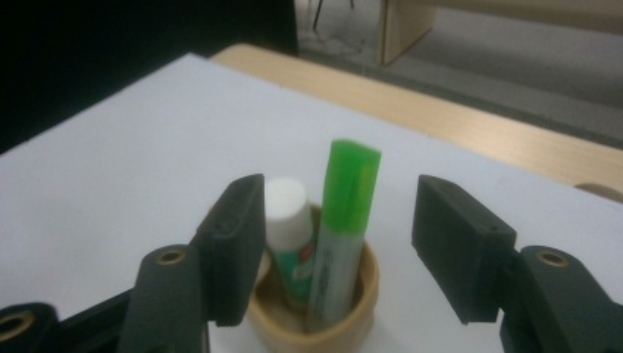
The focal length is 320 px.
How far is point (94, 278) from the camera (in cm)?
24.7
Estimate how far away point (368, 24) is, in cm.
222.4
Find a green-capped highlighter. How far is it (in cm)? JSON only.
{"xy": [353, 158], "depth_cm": 13.8}
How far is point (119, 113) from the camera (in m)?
0.41
